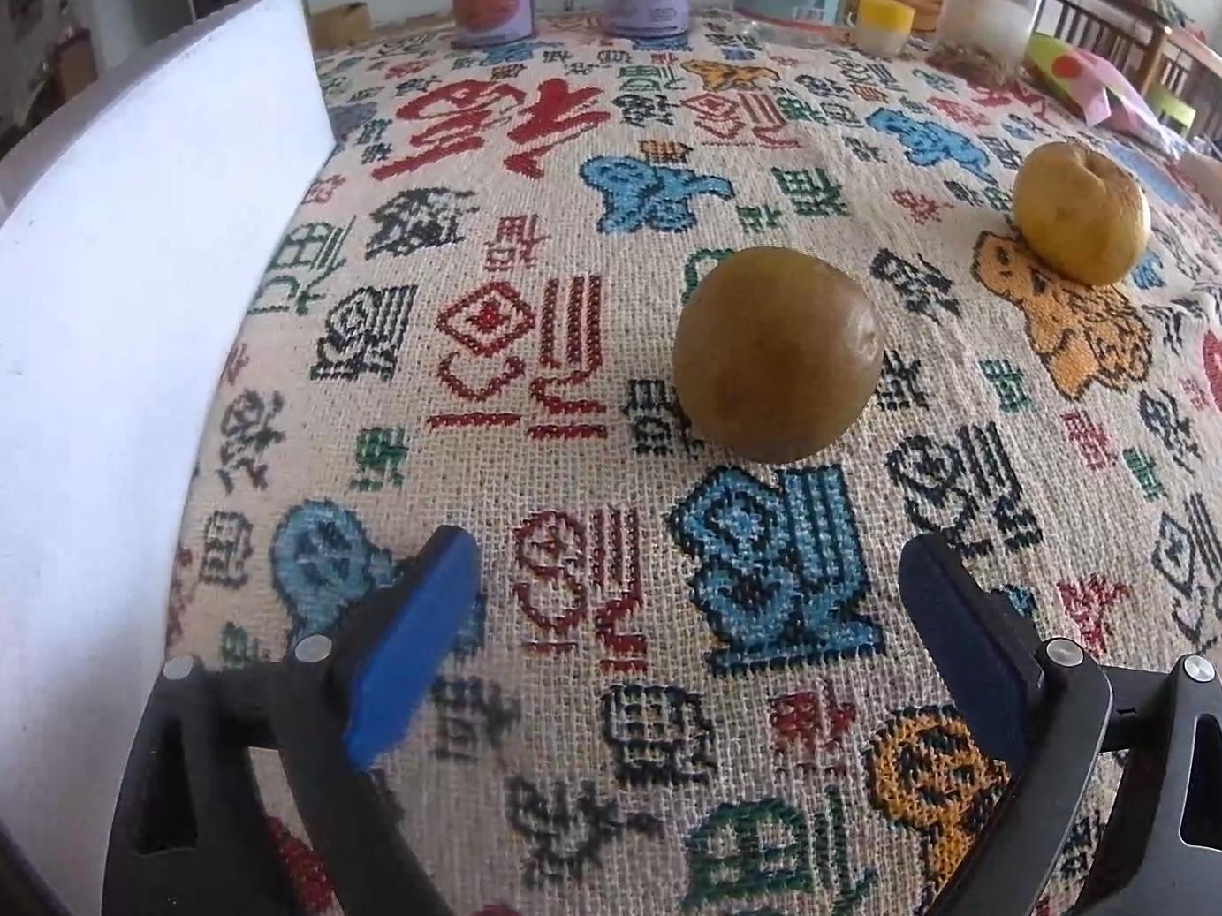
> Asked to hand over the left-hand one of the two as seen in the picture, which would you give, the yellow pear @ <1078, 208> or the round olive-brown fruit @ <778, 352>?
(A) the yellow pear
(B) the round olive-brown fruit
(B) the round olive-brown fruit
> Suppose scene points in front of the lens get negative z values. Which object's z is the maximum of the two, the yellow pear or the round olive-brown fruit @ <778, 352>?
(A) the yellow pear
(B) the round olive-brown fruit
(B) the round olive-brown fruit
> In top-left-origin pixel coordinates, is the y of the round olive-brown fruit @ <778, 352> minus the y of the yellow pear positive or negative?
(A) positive
(B) negative
(A) positive
> If the yellow pear tows the round olive-brown fruit @ <778, 352> behind it, which way is the pair heading in the image, left or right?
(A) right
(B) left
(A) right
> Moving straight at a fixed speed, which of the round olive-brown fruit @ <778, 352> or the yellow pear would take the camera more seconds to touch?
(A) the yellow pear
(B) the round olive-brown fruit
(A) the yellow pear
> Suppose the image is mirrored top-to-bottom; is the yellow pear then positioned higher in it than the round olive-brown fruit @ <778, 352>?
(A) yes
(B) no
(B) no
